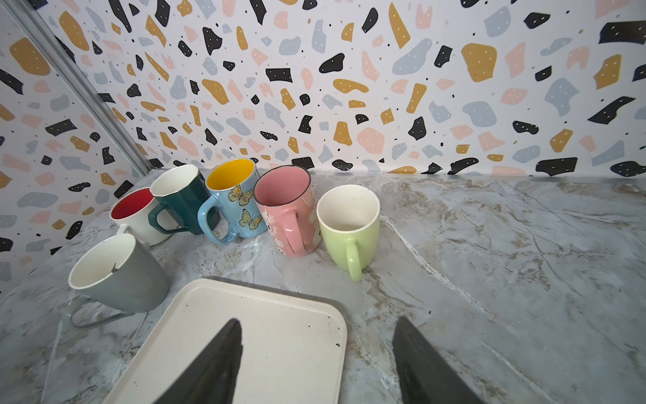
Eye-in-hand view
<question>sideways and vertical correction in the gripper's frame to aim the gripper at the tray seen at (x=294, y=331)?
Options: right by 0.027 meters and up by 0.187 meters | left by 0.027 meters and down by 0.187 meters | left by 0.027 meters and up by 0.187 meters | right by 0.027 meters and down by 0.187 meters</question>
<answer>left by 0.027 meters and down by 0.187 meters</answer>
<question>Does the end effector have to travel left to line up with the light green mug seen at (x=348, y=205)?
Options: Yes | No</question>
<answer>No</answer>
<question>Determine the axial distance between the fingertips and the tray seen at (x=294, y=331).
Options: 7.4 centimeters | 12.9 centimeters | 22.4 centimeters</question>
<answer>12.9 centimeters</answer>
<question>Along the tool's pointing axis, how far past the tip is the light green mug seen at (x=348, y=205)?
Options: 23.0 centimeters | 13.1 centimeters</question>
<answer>23.0 centimeters</answer>
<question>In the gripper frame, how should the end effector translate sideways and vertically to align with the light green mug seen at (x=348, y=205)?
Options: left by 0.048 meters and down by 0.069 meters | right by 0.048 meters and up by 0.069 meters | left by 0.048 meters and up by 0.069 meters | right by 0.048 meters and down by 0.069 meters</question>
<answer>right by 0.048 meters and down by 0.069 meters</answer>
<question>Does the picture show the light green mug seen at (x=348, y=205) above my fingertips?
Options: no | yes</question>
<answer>yes</answer>
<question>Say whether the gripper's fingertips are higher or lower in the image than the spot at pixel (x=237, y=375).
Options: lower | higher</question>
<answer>higher</answer>
